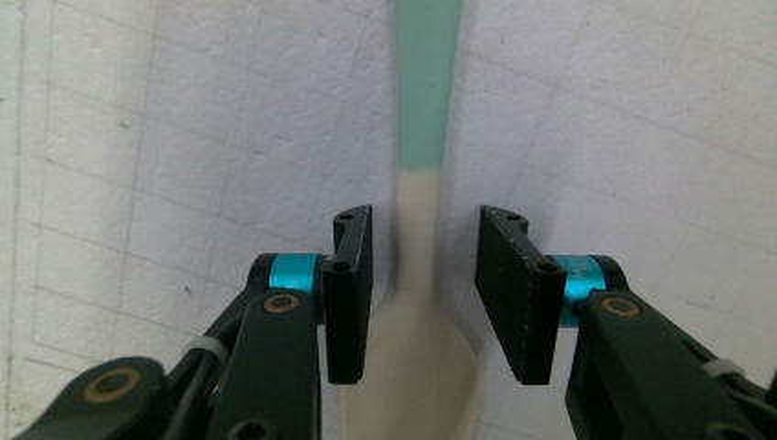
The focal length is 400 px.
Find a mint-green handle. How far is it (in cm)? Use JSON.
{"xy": [424, 76], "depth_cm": 9.4}
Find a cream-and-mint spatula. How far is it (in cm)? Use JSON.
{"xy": [413, 398], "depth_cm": 10.5}
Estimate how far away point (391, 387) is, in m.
0.104
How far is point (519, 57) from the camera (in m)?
0.093
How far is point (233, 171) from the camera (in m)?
0.104
